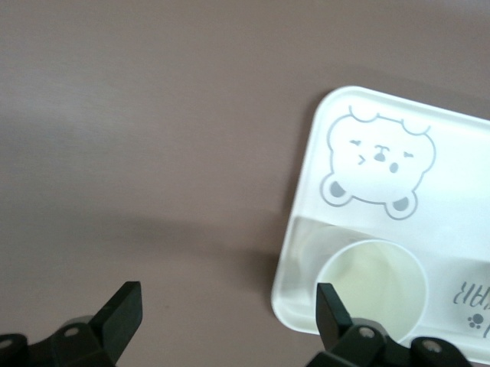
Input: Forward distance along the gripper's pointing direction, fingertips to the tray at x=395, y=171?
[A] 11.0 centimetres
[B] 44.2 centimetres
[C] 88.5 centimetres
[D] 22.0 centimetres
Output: A
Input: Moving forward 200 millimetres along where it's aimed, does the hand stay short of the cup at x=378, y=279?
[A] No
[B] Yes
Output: A
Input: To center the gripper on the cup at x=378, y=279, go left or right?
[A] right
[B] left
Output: A
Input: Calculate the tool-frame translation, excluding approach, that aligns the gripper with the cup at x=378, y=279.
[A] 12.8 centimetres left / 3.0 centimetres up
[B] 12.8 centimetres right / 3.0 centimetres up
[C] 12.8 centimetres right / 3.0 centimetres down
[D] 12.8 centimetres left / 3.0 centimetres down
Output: C
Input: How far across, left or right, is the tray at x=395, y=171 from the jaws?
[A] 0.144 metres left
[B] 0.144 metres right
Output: B
